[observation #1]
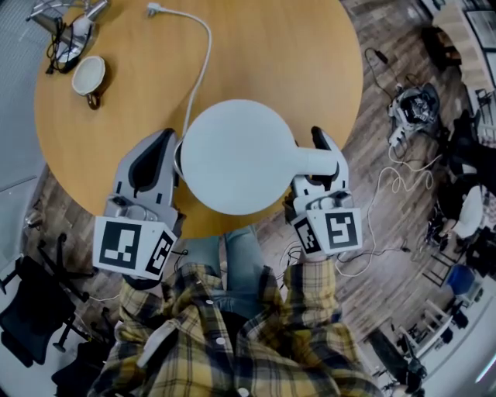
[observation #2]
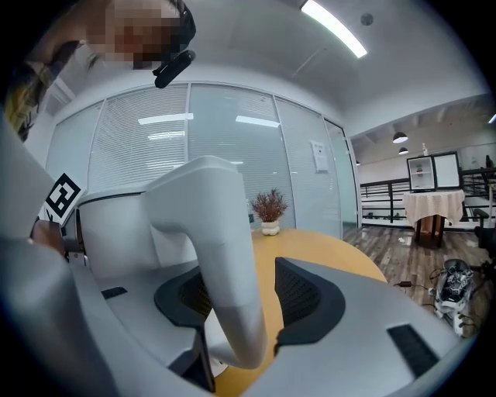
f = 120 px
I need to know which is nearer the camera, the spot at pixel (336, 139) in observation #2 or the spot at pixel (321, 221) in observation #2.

The spot at pixel (321, 221) in observation #2

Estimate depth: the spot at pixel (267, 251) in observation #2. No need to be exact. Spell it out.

Forty-eight centimetres

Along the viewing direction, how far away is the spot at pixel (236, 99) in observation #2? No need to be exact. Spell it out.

One hundred ten centimetres

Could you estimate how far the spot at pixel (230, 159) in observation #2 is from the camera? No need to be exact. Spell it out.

One hundred six centimetres

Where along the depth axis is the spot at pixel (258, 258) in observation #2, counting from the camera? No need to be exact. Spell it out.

Forty-two centimetres

